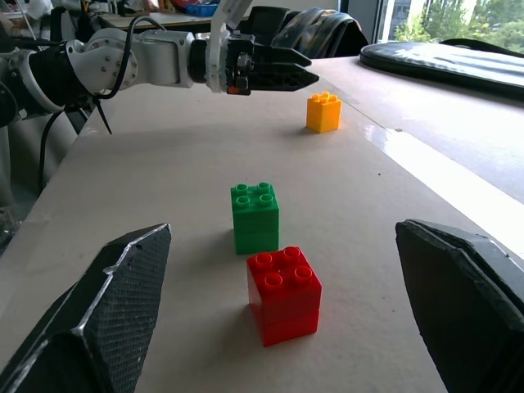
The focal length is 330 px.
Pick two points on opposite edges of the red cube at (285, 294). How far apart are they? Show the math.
Physical size ≈ 4.6 cm
Opposite edges: (273, 252), (297, 336)
Size in pixels = √((297 − 273)² + (336 − 252)²) = 87 px
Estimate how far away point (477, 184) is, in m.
0.289
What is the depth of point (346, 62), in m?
0.736
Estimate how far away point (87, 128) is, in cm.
43.9
